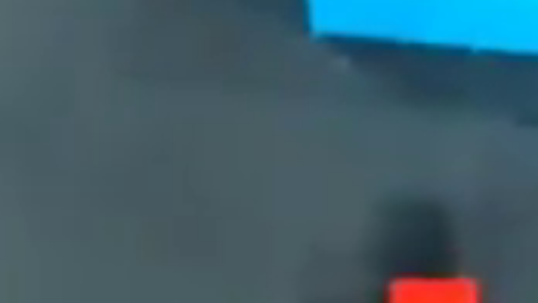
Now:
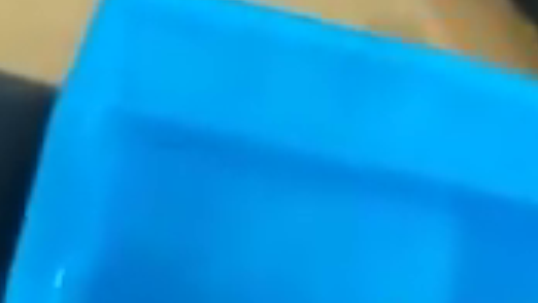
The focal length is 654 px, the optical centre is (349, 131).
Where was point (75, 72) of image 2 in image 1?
out of view
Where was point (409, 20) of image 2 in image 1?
out of view
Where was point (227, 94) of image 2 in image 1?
out of view
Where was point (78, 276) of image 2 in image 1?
out of view
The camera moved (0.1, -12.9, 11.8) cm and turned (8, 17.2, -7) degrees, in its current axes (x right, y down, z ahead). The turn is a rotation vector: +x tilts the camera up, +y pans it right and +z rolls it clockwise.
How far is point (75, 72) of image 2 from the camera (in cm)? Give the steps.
Same point in image 1: out of view, so can't triangulate
Estimated depth ~ 15.6 cm
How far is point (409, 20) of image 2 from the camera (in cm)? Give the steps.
Same point in image 1: out of view, so can't triangulate
Estimated depth ~ 126.4 cm
